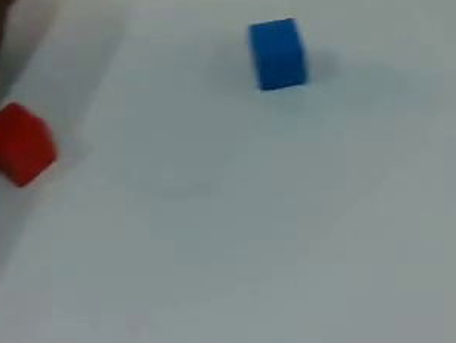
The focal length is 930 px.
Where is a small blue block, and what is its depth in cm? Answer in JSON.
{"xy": [276, 54], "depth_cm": 53.2}
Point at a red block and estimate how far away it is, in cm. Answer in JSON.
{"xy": [17, 144], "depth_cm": 49.7}
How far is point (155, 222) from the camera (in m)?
0.491
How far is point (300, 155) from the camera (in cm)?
51.6
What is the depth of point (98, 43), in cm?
58.7
